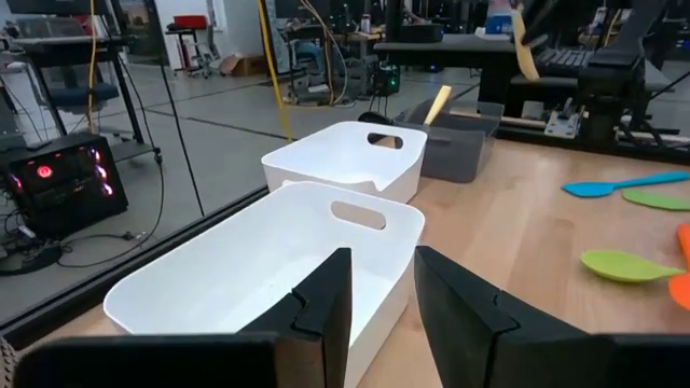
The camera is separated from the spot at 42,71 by 2515 mm.
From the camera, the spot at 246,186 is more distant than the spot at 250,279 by 2186 mm.
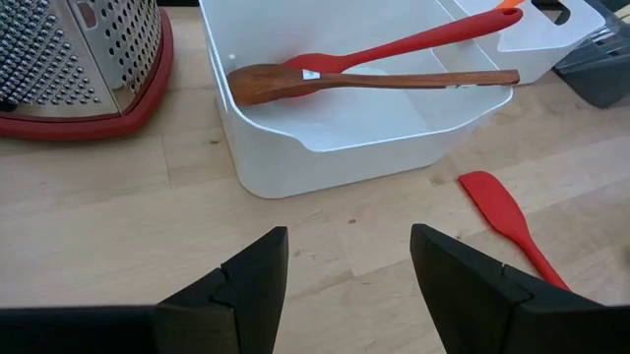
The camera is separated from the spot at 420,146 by 230 mm.
